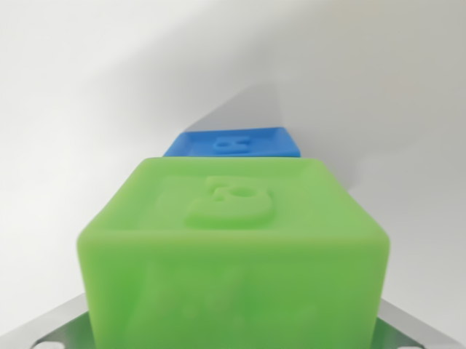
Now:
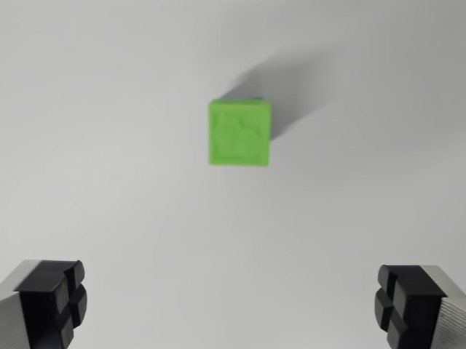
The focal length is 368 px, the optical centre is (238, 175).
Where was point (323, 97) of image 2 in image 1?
[421, 127]
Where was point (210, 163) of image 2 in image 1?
out of view
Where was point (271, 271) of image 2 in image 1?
out of view
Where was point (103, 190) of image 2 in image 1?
out of view
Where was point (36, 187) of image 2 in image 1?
out of view
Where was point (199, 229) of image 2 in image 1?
out of view
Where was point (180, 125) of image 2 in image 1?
[106, 188]
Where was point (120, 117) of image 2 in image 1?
out of view
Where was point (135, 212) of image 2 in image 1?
out of view
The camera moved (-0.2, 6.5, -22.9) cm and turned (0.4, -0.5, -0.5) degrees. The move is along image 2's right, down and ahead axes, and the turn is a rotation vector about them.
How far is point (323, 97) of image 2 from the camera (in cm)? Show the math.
Same point in image 1: (421, 127)
Lens distortion: small
Without the rotation = (421, 127) rotated by (-0.4, 0.5, 0.5) degrees = (425, 131)
Disparity in x = 425 - 323 = 102 px
Pixels from centre = 425 - 238 = 187 px
Depth = (focal length * move right - pixels from centre * move ahead) / disparity = (368 * (-0.2) - 187 * (-22.9)) / 102 = (-73.6 - (-4282.3)) / 102 = 4208.7 / 102 = 41.3 cm
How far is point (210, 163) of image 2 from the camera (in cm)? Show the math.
Same point in image 1: out of view, so can't triangulate
Depth by eye ≈ 32.9 cm
